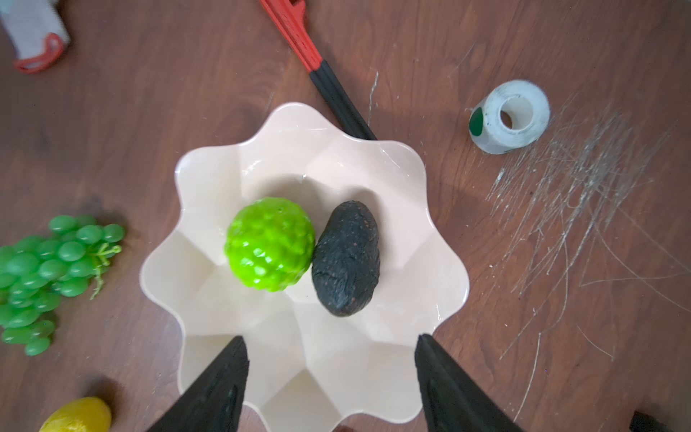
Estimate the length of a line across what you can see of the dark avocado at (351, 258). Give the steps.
True size: about 5.6 cm
Edge pixels: (312, 258), (379, 258)
Apparent size = 379 - 312 = 67 px
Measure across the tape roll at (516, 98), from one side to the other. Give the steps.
True size: about 5.3 cm
Edge pixels: (489, 94), (531, 142)
Apparent size = sqrt((531 - 489)^2 + (142 - 94)^2) = 64 px
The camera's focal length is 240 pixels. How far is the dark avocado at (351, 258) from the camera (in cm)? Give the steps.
Depth = focal length * true size / apparent size = 240 * 5.6 / 67 = 20.1 cm
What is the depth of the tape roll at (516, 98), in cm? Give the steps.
Depth = focal length * true size / apparent size = 240 * 5.3 / 64 = 19.9 cm
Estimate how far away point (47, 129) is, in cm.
28.8
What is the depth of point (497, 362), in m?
0.239
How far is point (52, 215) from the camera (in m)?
0.289
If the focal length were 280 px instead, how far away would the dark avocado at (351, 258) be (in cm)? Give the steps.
Depth = focal length * true size / apparent size = 280 * 5.6 / 67 = 23.4 cm
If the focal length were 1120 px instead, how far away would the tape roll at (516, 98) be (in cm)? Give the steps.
Depth = focal length * true size / apparent size = 1120 * 5.3 / 64 = 92.8 cm
